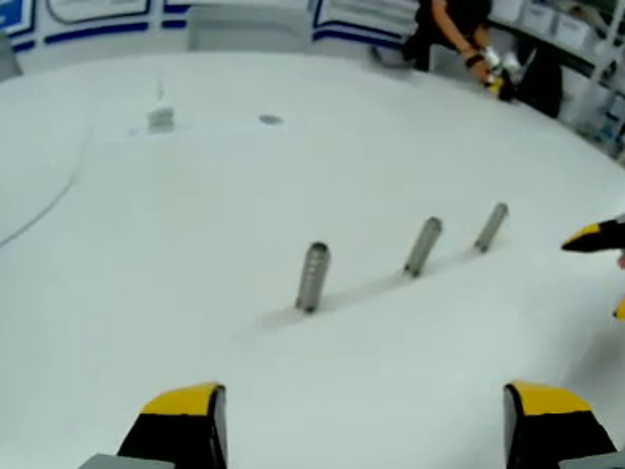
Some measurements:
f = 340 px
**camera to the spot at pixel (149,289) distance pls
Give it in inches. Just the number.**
9.0

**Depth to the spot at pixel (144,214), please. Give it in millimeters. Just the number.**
288

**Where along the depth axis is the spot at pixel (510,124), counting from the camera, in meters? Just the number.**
0.895

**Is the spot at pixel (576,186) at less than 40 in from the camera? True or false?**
True

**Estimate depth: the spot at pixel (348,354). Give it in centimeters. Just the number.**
21.5

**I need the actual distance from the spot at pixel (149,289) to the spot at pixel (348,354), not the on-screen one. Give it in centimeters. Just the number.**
15.2

